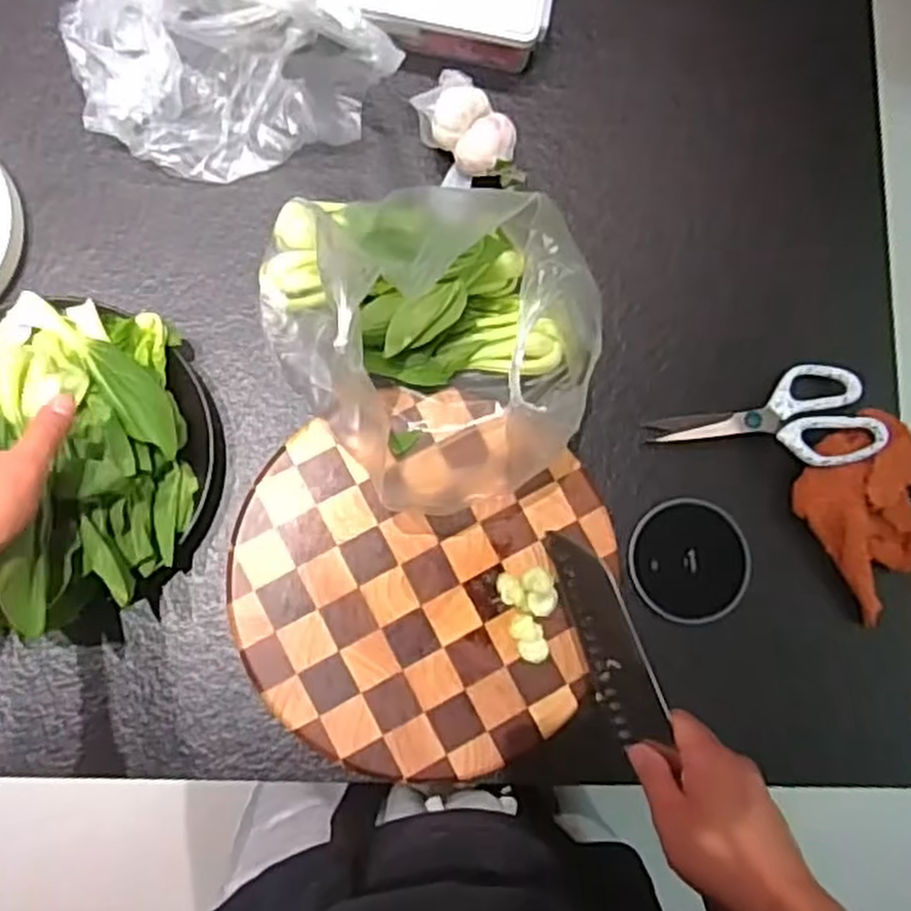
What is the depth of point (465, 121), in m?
0.68
